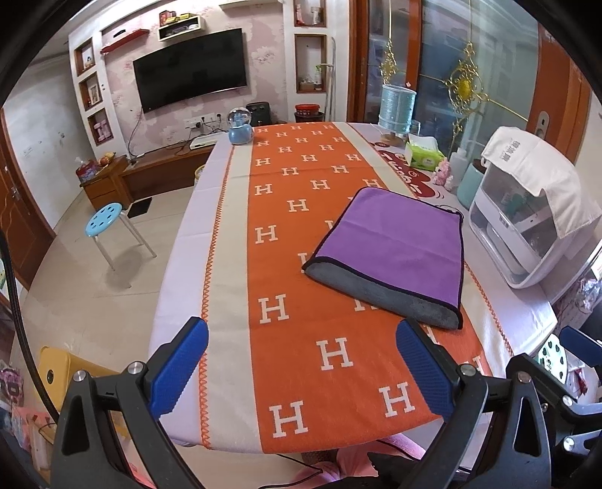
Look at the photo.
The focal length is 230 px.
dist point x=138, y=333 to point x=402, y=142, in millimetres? 1716 mm.
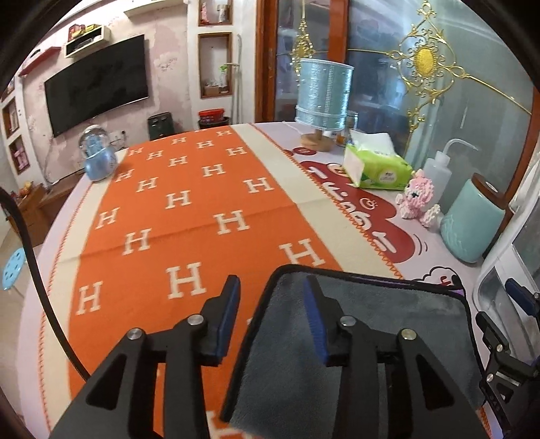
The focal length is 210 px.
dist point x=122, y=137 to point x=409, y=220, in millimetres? 2158 mm.
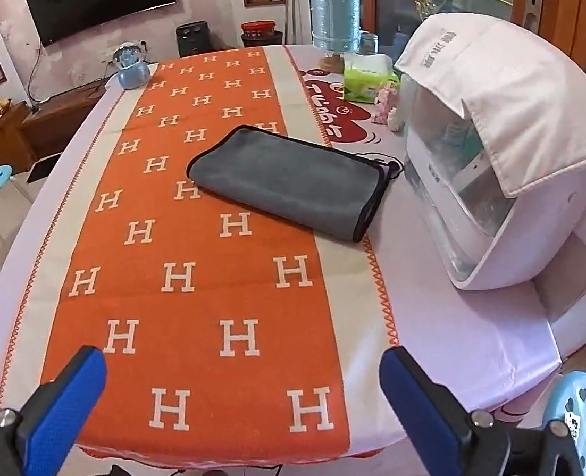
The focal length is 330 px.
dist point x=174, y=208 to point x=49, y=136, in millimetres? 2312 mm.
